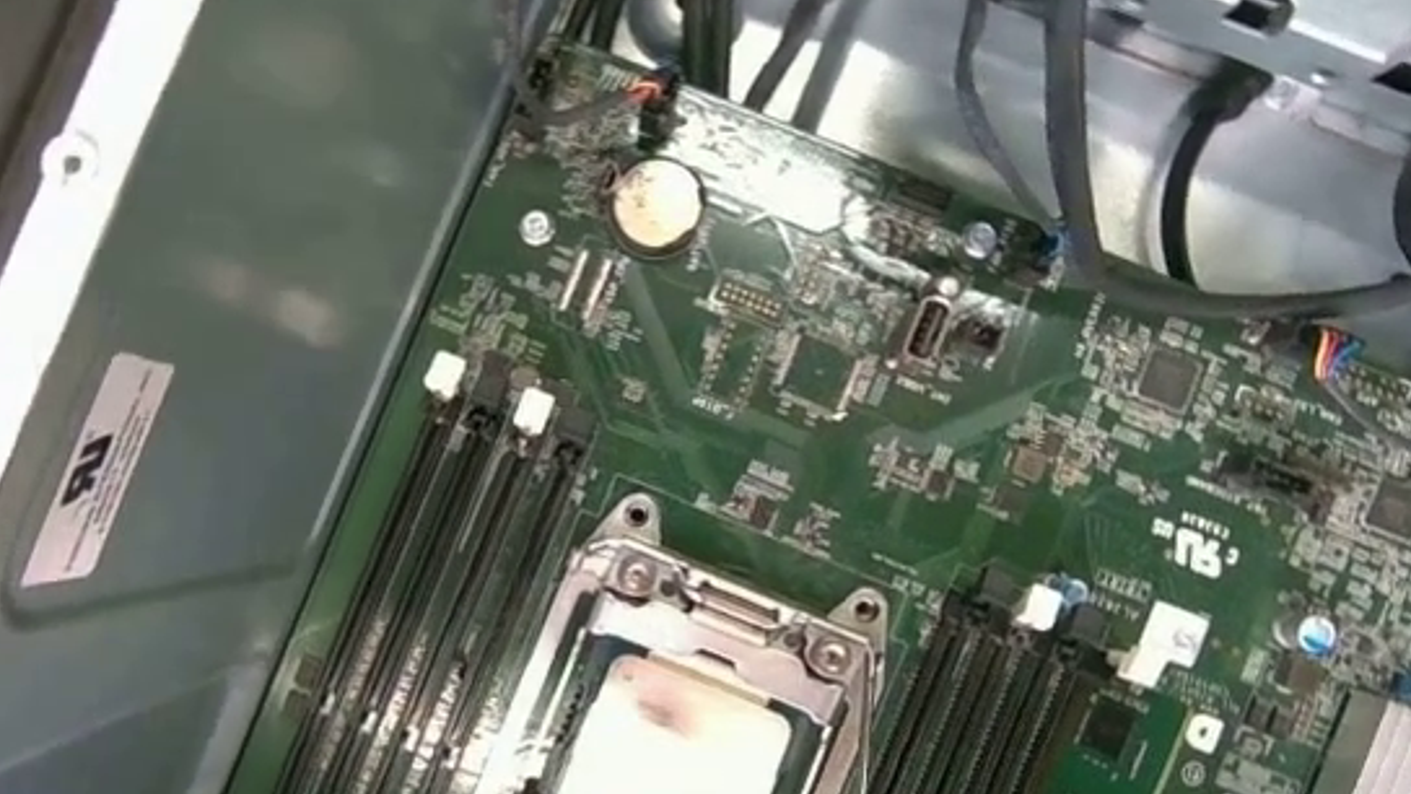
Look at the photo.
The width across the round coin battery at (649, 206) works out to 2.0 cm.
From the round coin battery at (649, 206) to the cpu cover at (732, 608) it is 9.1 cm.
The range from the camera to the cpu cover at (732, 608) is 22.7 cm.
